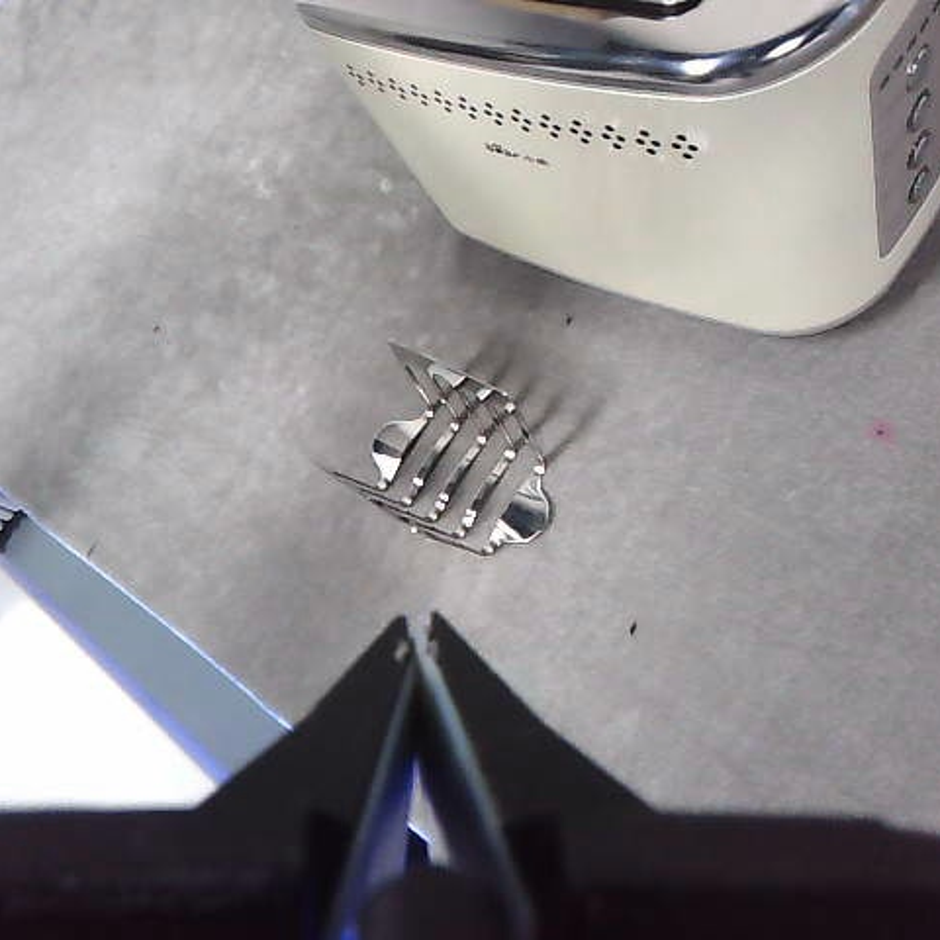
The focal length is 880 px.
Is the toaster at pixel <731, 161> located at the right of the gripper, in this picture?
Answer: yes
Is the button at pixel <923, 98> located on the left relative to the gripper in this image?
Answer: no
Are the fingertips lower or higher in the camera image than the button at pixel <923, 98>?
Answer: lower
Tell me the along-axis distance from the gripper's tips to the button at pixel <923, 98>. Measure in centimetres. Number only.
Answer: 22.3
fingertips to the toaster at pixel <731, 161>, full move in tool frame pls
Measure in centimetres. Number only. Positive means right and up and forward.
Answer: 10.2, 6.0, 20.4
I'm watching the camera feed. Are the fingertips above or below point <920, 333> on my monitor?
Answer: below
